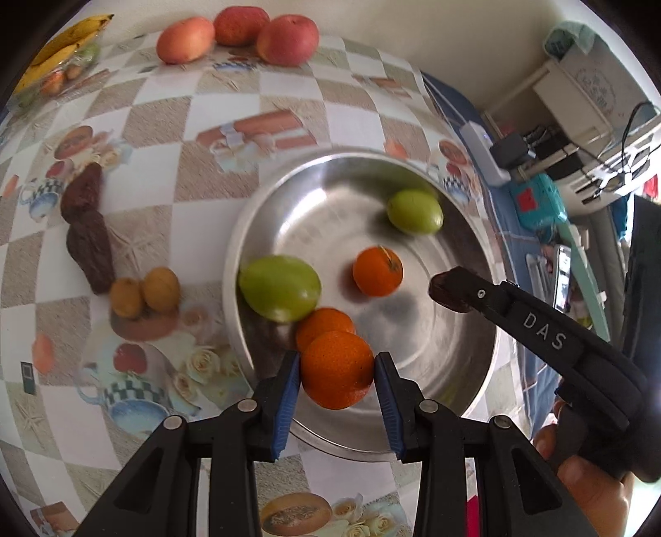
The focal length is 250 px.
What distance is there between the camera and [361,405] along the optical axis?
0.169m

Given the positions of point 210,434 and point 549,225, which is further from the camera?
point 549,225

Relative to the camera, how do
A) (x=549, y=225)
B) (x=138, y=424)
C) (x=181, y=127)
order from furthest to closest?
(x=549, y=225) > (x=181, y=127) > (x=138, y=424)

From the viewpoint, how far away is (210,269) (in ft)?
0.495

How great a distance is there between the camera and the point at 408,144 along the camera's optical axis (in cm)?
24.4

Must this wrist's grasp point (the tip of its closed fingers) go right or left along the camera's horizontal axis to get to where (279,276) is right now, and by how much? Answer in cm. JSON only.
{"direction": "left", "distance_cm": 2.8}

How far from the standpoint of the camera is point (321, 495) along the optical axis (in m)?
0.138

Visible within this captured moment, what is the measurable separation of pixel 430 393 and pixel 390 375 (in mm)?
126

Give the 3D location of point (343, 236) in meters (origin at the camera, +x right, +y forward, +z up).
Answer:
(0.006, 0.193, 0.042)

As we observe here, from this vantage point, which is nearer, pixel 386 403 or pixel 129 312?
pixel 386 403

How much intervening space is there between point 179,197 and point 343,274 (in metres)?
0.136

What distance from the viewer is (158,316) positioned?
0.131m

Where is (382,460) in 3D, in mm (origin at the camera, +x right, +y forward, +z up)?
(30, 132, -107)

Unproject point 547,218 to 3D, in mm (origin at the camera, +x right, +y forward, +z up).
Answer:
(353, 299, 120)

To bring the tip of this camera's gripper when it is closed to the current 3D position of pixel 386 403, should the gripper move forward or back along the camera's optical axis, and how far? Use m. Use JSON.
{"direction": "back", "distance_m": 0.044}

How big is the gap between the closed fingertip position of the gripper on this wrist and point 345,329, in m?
0.022

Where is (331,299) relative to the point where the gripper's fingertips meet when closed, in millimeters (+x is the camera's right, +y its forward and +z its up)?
(-2, 49, 29)

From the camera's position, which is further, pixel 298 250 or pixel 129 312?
pixel 298 250

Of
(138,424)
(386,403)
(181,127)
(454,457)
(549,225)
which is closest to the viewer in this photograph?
(454,457)

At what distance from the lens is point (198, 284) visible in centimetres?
14.6

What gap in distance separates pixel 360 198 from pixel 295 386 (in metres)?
0.162

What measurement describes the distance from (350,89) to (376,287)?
24.8cm

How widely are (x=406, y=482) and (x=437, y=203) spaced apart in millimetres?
239

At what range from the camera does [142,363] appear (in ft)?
0.393

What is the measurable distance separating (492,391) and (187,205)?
33.7 cm

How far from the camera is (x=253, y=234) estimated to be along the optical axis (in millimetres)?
140

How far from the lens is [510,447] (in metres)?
0.049
